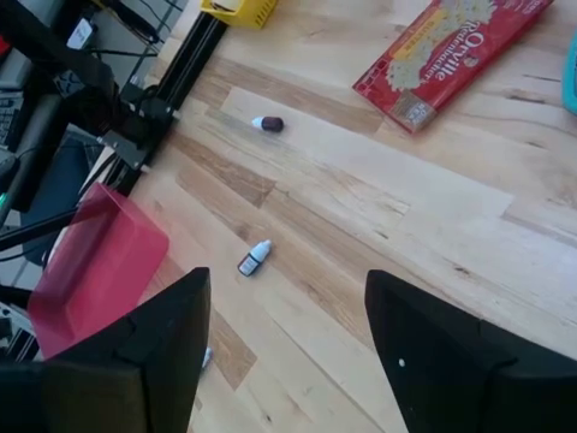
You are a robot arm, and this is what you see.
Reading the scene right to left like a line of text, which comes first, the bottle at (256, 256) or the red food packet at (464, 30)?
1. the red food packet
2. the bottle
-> 1
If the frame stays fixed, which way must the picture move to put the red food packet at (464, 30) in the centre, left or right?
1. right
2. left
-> 2
